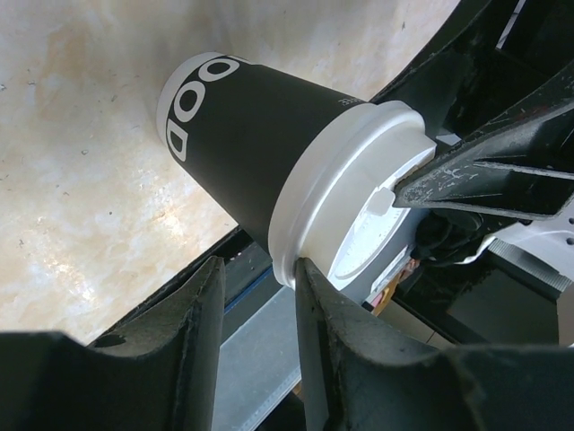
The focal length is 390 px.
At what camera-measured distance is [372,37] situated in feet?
1.02

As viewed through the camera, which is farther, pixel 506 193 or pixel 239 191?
pixel 506 193

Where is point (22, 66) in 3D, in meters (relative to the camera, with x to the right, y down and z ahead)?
(-0.099, -0.055, 0.136)

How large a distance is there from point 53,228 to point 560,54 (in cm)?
25.0

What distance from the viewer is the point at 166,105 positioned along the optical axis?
0.611 ft

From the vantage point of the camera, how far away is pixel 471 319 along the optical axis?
14.715 ft

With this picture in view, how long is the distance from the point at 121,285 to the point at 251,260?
0.14m

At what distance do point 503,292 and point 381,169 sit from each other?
201.06 inches

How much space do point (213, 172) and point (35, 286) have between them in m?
0.12

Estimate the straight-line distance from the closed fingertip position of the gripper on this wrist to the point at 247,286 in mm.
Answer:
246

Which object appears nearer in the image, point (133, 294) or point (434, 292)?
point (133, 294)

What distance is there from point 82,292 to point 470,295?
5.09 m

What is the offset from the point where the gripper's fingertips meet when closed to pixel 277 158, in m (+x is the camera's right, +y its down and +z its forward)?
(0.008, -0.040, -0.005)

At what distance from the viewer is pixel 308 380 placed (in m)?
0.10

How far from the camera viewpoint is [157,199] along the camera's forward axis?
8.99 inches

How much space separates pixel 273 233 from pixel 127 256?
0.430 ft

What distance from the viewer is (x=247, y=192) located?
15.3 centimetres

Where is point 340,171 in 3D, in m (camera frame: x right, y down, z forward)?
(0.018, -0.015, 0.133)

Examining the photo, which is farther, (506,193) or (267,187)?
(506,193)

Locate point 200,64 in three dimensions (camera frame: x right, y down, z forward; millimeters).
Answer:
(-42, -74, 186)

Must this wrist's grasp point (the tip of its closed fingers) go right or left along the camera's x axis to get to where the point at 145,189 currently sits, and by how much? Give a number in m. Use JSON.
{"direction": "left", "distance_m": 0.069}

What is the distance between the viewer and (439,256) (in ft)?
2.89

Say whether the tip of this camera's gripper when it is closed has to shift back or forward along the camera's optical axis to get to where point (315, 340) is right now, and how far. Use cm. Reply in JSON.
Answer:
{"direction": "back", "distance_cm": 5.9}

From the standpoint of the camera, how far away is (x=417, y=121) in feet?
0.49

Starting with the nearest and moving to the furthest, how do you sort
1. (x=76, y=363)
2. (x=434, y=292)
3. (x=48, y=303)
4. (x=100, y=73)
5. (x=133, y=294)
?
(x=76, y=363)
(x=100, y=73)
(x=48, y=303)
(x=133, y=294)
(x=434, y=292)

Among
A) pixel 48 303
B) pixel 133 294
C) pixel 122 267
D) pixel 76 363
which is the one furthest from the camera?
pixel 133 294

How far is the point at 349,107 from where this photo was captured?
145 mm
